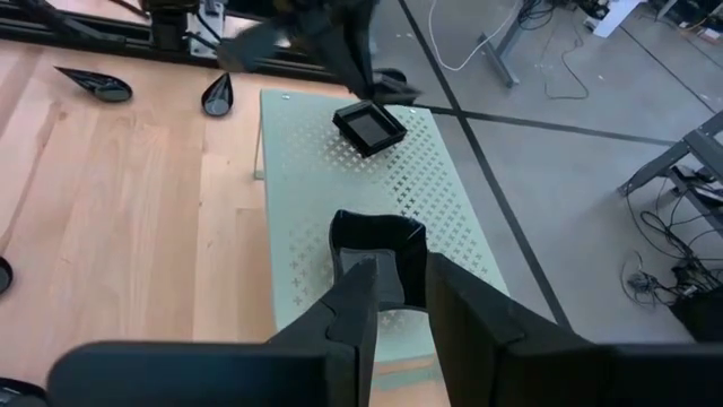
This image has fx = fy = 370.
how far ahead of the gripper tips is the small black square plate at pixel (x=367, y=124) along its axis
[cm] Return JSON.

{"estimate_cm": 33.4}

